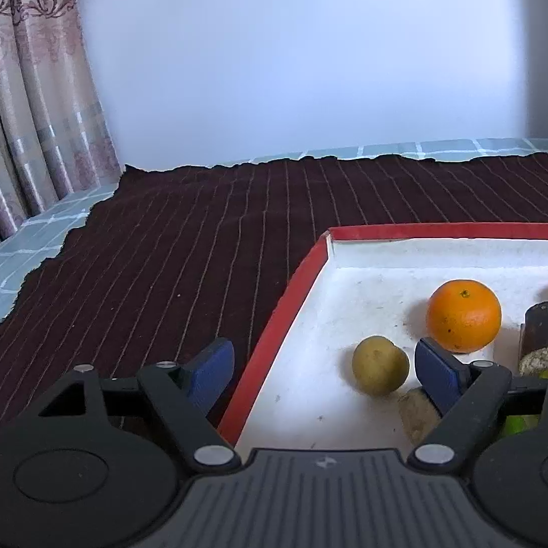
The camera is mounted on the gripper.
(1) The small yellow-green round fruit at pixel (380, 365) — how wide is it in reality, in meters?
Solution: My estimate is 0.030 m.
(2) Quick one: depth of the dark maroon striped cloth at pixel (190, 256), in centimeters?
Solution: It's 34.4 cm away.
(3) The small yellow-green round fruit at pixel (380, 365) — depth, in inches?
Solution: Roughly 6.9 in.
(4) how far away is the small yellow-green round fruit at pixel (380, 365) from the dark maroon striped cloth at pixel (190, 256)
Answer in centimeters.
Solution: roughly 23.5 cm
